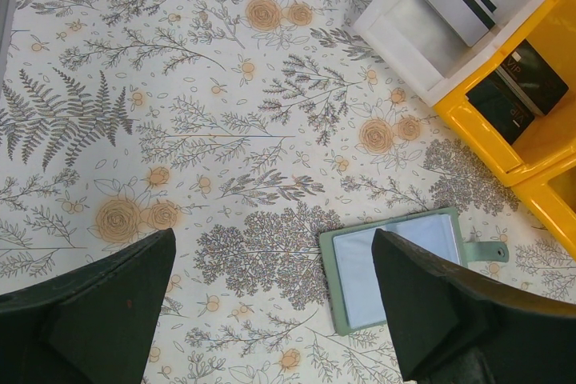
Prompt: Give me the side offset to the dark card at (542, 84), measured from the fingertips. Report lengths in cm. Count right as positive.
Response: +31.5

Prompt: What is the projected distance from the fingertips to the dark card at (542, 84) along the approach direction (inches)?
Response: 11.1

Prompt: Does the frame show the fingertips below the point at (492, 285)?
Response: no

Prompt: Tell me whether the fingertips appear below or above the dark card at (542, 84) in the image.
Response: below

